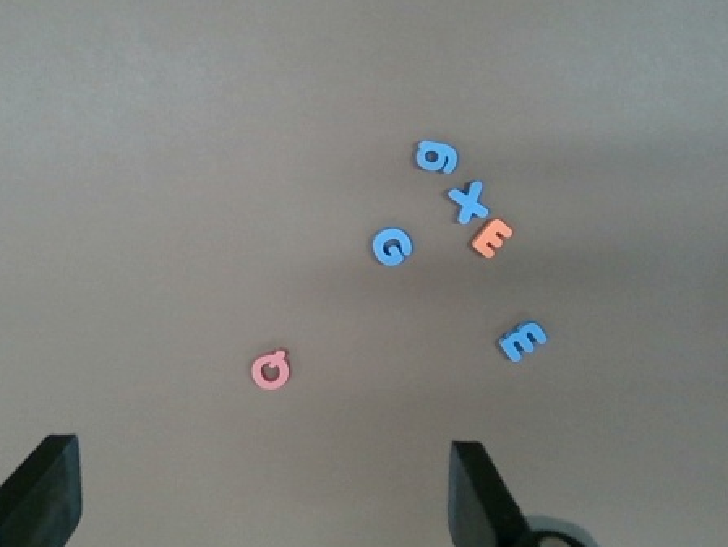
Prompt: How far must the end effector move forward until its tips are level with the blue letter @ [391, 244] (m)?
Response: Still 0.386 m.

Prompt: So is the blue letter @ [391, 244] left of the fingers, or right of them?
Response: Right, I think.

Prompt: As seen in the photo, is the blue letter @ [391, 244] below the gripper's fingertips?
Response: No.

